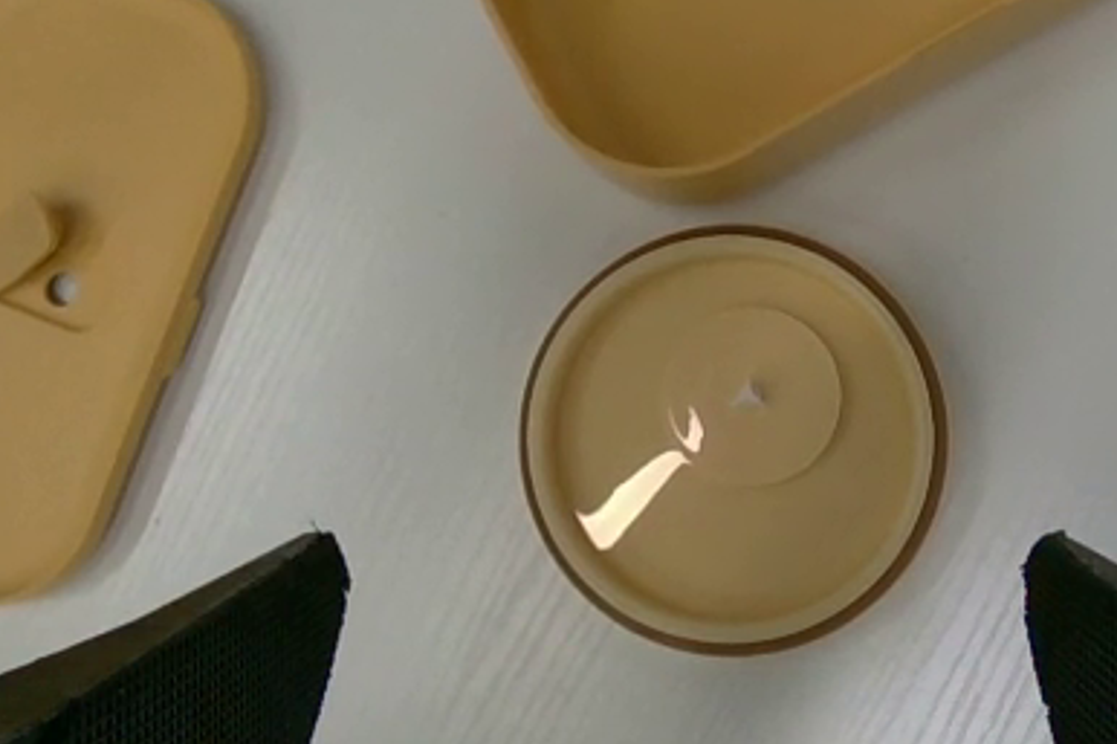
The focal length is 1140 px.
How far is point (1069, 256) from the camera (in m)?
0.298
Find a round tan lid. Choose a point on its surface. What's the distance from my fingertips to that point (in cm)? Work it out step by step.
Where the fingertips would meet: pixel (677, 555), depth ≈ 14.9 cm
Round tan lid: pixel (736, 403), depth ≈ 29.3 cm
Forward = object depth - fingertip depth = 29.3 - 14.9 = 14.4 cm
Right of the fingertips ≈ 1.2 cm
Down from the fingertips ≈ -1.9 cm
Distance = √(forward² + right² + down²) = √(14.4² + 1.2² + (-1.9)²) = 14.6 cm
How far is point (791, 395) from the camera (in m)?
0.292
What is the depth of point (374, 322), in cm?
31.8
